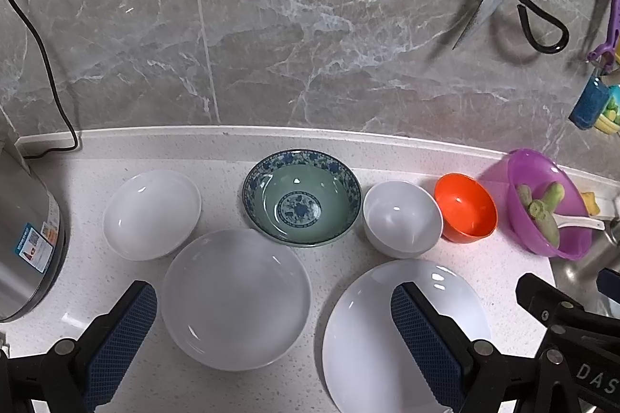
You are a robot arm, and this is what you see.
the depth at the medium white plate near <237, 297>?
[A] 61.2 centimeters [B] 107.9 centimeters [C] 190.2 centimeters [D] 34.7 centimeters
D
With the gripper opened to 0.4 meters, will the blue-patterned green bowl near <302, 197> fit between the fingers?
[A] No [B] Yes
B
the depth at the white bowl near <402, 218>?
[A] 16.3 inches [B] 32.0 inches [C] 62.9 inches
A
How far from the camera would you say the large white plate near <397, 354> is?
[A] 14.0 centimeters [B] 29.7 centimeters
B
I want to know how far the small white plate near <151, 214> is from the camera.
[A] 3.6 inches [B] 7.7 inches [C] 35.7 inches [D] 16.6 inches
D
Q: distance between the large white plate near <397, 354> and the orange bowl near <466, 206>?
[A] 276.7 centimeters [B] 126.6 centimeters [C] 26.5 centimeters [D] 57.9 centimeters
C
